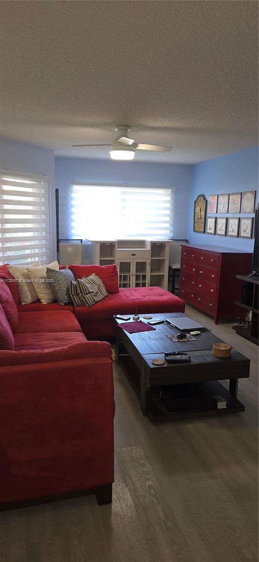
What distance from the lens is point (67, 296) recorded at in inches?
156

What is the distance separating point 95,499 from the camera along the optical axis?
1.87m

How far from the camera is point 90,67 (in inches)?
92.0

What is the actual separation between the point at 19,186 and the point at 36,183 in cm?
34

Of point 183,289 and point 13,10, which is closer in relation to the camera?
point 13,10

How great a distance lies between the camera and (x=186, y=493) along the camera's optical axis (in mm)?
1911

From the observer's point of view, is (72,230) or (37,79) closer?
(37,79)

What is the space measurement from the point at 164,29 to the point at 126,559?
248 centimetres

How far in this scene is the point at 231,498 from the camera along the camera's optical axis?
188cm

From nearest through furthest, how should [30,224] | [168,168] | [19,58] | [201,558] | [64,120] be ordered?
[201,558]
[19,58]
[64,120]
[30,224]
[168,168]

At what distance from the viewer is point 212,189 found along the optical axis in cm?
598

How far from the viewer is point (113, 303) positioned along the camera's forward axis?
4008mm

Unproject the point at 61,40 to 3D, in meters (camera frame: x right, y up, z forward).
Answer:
(-0.37, 1.31, 2.00)

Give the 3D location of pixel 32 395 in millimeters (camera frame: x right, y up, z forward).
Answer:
(-448, -525, 1686)

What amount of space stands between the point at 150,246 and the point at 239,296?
6.02 ft

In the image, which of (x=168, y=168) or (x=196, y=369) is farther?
(x=168, y=168)

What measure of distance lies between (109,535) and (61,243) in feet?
16.6

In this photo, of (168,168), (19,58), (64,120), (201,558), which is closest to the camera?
(201,558)

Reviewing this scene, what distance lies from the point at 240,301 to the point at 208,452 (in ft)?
9.12

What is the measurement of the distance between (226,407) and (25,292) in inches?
91.1

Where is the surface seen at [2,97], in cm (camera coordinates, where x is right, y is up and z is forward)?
(-103, 149, 297)

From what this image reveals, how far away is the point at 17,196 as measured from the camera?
17.2 ft

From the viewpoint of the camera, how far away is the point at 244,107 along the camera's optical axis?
3066 millimetres
